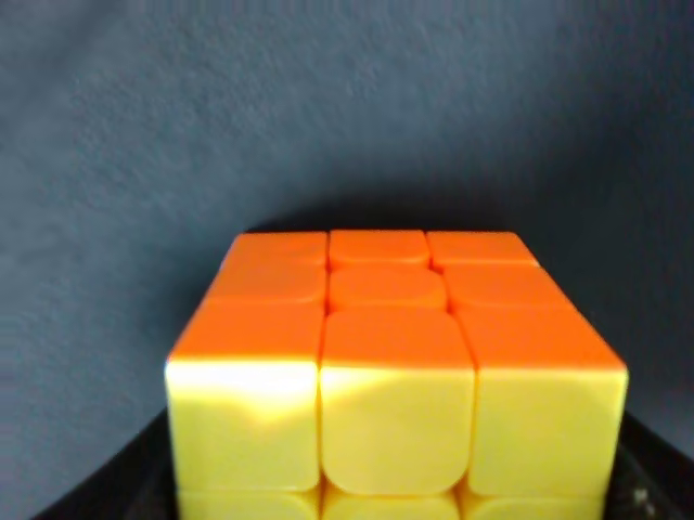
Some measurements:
**please estimate depth for the point at (118,64)
Measure in m. Number only.**
0.123

**The point at (54,209): more than 0.1 meters from the lens or not?**
yes

**What depth would a depth sensor at the camera report for the point at (487,155)? Measure in m. Number only.**
0.125

**How far off is the point at (477,231) from whoever took this picture? Measure in m. Number only.**
0.129

**Tell me the distance from the camera to the point at (482,27). Measure in m. Number only.**
0.119

**What depth does the camera see the point at (517,178) at? Measure in m. Number only.**
0.125

